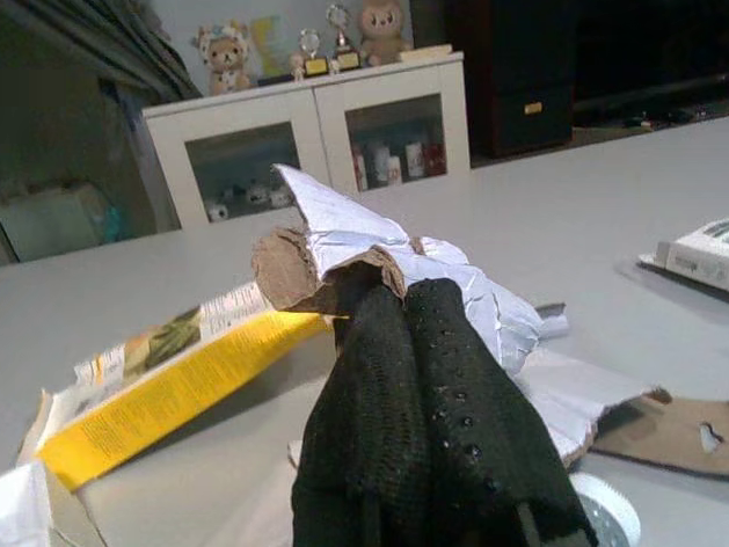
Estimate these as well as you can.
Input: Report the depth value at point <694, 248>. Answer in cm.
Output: 33.2
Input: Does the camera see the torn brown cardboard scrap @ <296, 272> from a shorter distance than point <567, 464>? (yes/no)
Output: Yes.
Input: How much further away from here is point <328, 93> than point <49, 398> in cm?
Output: 74.1
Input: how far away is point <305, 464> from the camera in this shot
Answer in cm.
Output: 6.6
